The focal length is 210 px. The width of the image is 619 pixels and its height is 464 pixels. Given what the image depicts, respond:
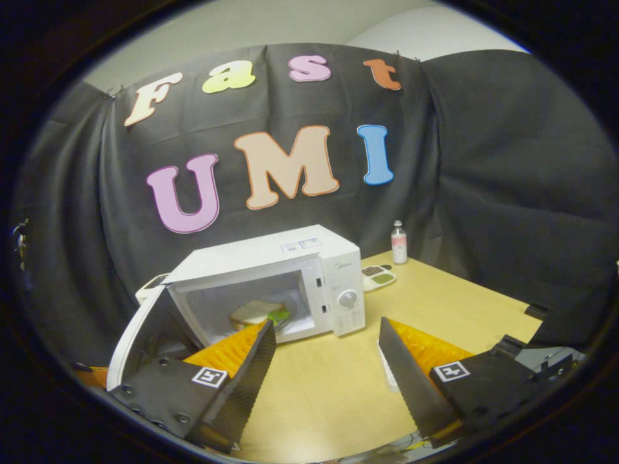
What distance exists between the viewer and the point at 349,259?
1.288 ft

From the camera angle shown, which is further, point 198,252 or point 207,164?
point 207,164

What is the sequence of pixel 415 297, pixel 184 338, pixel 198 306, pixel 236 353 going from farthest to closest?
pixel 415 297, pixel 198 306, pixel 184 338, pixel 236 353

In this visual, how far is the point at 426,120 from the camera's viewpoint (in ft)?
2.556

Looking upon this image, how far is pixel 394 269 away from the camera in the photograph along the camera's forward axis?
737 mm

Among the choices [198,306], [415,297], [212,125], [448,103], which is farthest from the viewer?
[448,103]

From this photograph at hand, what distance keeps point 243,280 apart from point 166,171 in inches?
23.27

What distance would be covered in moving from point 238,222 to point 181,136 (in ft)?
1.498

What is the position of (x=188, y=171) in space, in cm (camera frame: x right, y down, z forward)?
(-44.3, -24.8, 63.2)

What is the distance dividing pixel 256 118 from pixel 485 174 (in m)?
1.003

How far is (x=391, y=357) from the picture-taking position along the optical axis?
0.102 metres

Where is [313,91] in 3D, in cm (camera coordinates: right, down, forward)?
(0.1, -64.3, 65.6)

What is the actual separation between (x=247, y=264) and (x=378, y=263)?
583mm

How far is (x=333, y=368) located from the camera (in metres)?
0.341

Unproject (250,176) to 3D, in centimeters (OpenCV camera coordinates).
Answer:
(-20.7, -21.7, 67.9)

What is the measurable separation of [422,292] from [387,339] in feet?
1.758

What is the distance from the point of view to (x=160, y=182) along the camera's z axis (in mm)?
612

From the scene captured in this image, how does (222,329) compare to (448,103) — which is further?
(448,103)

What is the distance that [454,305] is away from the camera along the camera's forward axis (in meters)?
0.436

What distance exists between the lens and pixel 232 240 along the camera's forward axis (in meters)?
0.727

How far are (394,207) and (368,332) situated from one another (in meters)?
0.633

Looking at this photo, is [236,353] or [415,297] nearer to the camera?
[236,353]

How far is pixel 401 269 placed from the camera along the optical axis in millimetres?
722
